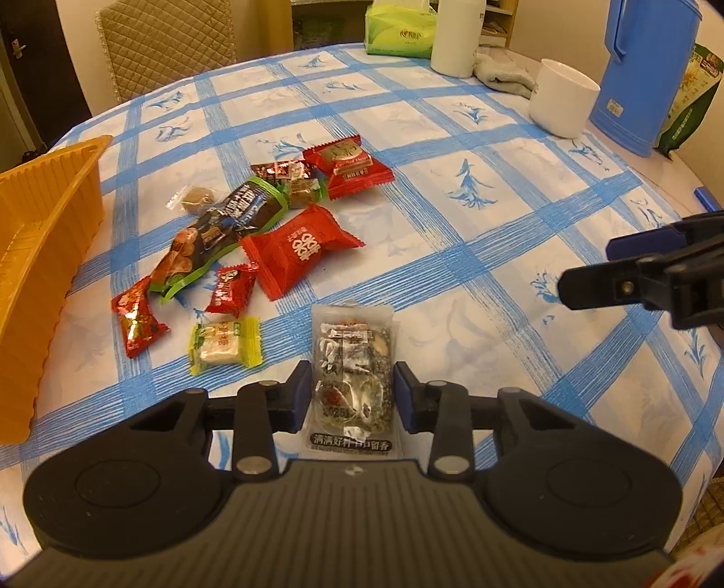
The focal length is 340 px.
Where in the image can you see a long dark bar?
[222,229]

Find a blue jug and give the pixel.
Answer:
[647,73]

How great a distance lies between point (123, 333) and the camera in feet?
0.549

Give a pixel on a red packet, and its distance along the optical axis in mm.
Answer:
(349,165), 230 mm

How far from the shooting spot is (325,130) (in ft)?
1.002

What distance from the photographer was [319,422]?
137 mm

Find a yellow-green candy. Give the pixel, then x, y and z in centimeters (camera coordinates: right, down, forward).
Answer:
(224,345), at (-6.8, 3.1, 16.8)

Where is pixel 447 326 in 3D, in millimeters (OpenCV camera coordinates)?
(54, 23, 190)

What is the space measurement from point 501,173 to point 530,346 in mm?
171

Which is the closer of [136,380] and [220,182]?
[136,380]

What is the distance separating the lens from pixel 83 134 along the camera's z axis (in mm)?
345

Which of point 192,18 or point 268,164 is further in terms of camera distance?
point 192,18

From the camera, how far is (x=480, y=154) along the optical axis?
0.952ft

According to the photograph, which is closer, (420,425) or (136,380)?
(420,425)

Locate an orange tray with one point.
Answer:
[41, 253]

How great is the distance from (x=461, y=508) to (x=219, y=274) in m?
0.176

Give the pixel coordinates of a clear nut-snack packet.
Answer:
(353, 376)

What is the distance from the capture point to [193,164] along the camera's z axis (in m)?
0.275

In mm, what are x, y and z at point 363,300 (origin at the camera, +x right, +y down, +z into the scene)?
(6, 8, 199)

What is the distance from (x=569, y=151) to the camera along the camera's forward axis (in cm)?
31.5

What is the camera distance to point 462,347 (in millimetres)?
182

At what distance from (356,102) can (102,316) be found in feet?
1.082

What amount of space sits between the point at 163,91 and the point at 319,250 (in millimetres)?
442
